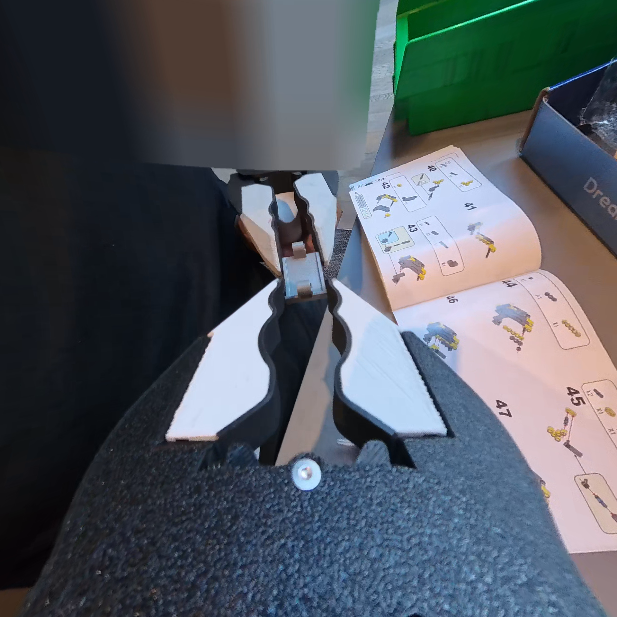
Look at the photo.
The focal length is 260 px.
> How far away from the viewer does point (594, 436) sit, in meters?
0.170 m
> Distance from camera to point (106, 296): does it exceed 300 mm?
nope
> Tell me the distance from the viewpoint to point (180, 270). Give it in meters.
0.225 m
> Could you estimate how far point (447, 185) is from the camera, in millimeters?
274 mm
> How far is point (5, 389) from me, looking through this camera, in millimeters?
140 mm
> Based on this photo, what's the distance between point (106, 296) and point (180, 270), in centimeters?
6.0 cm
